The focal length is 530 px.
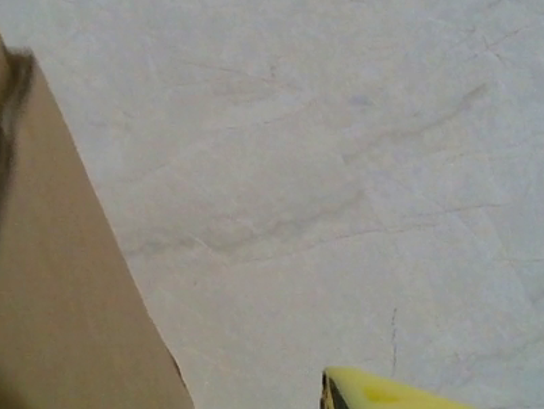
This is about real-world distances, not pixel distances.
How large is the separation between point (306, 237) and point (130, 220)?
100 mm

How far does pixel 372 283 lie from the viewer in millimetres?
312

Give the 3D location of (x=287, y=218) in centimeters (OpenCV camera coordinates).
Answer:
(0.8, 0.8, 30.5)

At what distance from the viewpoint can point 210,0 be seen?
29.9 centimetres

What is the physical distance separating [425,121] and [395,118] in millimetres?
18

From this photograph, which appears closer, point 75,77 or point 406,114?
point 75,77

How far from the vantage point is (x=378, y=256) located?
1.025 feet

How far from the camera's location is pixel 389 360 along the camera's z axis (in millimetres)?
313

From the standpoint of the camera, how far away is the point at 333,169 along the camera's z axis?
0.31 meters

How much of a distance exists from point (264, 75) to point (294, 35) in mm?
29

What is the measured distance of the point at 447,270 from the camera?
318 millimetres

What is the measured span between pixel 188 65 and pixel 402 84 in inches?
4.89

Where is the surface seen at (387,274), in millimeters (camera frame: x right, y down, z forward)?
(66, 40, 313)

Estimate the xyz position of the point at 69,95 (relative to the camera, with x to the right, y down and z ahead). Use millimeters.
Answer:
(-113, -61, 288)

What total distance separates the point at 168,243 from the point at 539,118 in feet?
0.75

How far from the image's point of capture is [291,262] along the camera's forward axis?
1.002 ft

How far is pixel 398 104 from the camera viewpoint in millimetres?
314

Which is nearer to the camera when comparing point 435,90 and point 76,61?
point 76,61

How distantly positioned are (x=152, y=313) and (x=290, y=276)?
0.264ft

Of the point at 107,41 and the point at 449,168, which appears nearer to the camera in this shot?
the point at 107,41

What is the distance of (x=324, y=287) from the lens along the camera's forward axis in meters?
0.31
